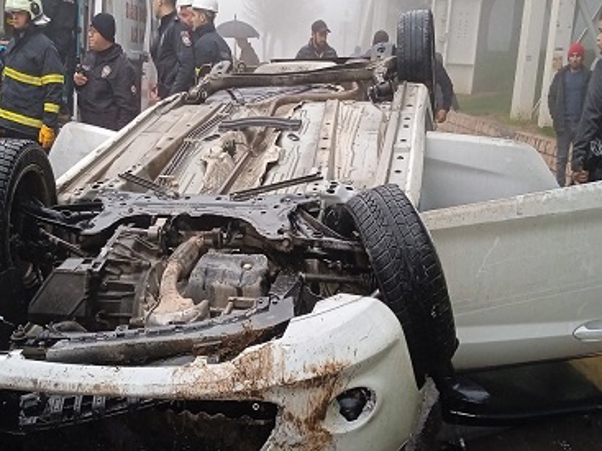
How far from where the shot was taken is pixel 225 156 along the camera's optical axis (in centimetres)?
431

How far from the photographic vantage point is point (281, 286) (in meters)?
2.99

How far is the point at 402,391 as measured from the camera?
2599 millimetres

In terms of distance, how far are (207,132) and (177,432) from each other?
2386mm

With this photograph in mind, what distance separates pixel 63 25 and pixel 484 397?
6.63 m

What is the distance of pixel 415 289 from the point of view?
2.77 meters

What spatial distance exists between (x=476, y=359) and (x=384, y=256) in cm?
88

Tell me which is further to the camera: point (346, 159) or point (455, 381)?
point (346, 159)

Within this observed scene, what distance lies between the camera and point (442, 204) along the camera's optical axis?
4.51 metres

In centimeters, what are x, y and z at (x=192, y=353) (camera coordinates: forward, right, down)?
(257, -32, 38)

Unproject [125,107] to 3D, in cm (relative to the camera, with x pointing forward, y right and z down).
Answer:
(677, -137, -92)

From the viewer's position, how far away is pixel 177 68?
7859mm

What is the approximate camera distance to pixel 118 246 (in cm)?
323

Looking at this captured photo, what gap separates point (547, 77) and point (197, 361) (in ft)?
36.3

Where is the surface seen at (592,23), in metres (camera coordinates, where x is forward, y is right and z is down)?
(13.16, 4.25, -2.95)

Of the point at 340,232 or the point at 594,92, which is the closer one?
the point at 340,232

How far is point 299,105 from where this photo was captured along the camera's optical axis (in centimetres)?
499

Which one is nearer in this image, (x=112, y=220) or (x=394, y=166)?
(x=112, y=220)

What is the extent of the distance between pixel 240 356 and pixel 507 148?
246 cm

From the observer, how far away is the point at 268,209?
3332 millimetres

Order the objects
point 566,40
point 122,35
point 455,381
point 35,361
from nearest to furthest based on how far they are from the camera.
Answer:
point 35,361, point 455,381, point 122,35, point 566,40

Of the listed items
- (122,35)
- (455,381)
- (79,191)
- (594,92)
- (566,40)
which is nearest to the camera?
(455,381)

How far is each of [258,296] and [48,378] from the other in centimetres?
85
